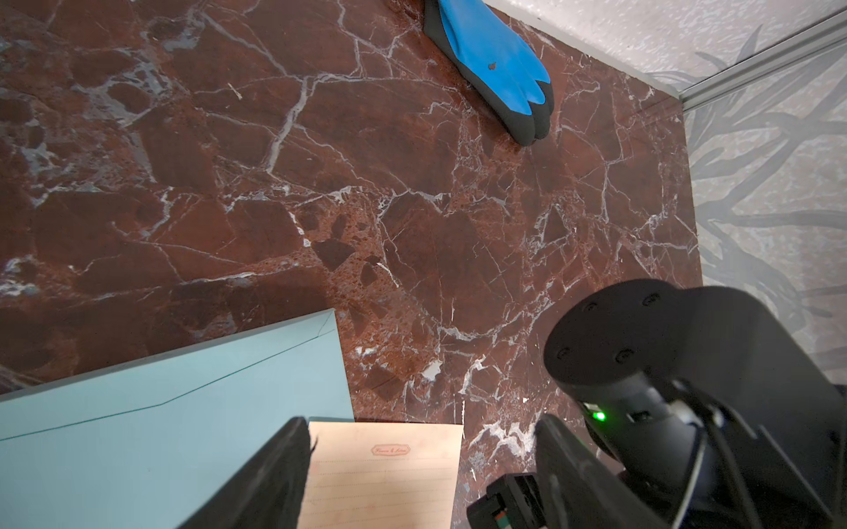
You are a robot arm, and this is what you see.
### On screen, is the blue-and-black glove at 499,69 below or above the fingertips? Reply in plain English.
The blue-and-black glove at 499,69 appears above the fingertips in the image.

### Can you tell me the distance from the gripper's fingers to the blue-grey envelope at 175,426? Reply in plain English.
Distance from the claw tips to the blue-grey envelope at 175,426 is estimated at 181 mm.

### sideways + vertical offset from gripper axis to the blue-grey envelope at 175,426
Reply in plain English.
The sideways and vertical offset from the gripper's axis to the blue-grey envelope at 175,426 is 152 mm to the left and 79 mm down.

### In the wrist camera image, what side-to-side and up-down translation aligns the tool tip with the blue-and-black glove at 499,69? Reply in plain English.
Depth aside, aligning with the blue-and-black glove at 499,69 needs a move of 79 mm to the right and 117 mm up.

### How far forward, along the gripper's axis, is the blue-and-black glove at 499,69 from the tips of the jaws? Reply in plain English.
The gripper's remaining advance to be level with the blue-and-black glove at 499,69 is 289 mm.

